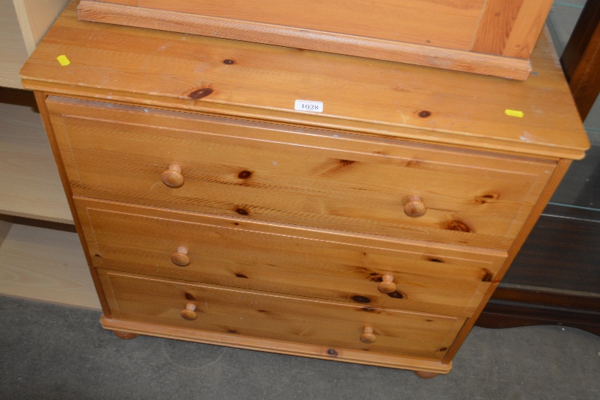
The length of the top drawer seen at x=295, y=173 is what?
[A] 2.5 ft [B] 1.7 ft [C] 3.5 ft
A
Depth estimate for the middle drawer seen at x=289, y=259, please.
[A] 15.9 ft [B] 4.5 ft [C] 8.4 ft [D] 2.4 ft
B
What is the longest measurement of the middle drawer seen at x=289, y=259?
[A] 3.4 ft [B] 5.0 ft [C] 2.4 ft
C
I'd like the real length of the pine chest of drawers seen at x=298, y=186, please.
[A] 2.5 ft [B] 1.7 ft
A
